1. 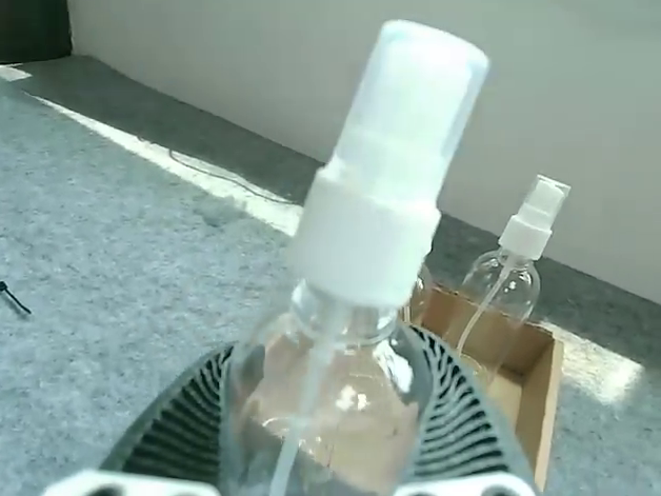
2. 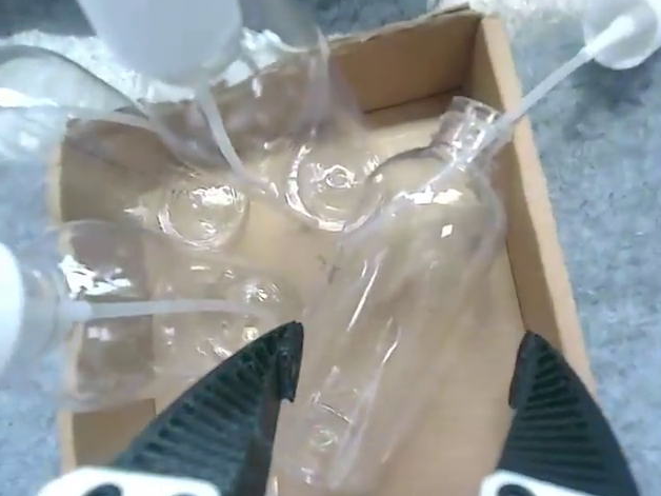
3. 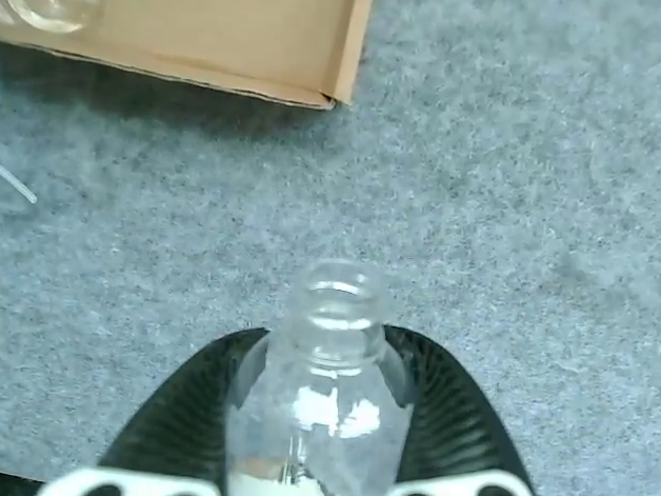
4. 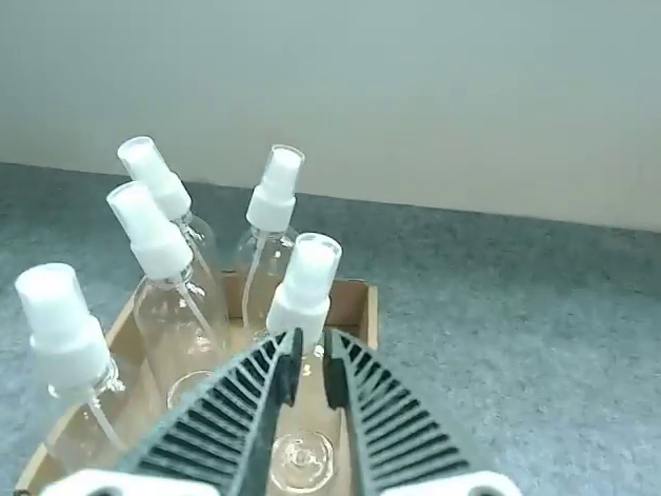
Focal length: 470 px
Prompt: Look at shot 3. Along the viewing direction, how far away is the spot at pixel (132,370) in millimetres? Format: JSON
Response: {"result_mm": 241}

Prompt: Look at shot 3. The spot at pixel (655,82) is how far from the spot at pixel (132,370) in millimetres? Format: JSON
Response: {"result_mm": 270}

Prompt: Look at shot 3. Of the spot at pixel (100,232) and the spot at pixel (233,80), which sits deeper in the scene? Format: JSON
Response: {"result": "spot at pixel (100,232)"}

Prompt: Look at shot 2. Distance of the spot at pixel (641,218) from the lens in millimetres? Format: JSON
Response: {"result_mm": 151}

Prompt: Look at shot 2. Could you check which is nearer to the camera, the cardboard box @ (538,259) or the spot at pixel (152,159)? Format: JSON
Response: {"result": "cardboard box @ (538,259)"}

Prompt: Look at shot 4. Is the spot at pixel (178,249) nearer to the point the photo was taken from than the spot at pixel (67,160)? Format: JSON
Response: {"result": true}

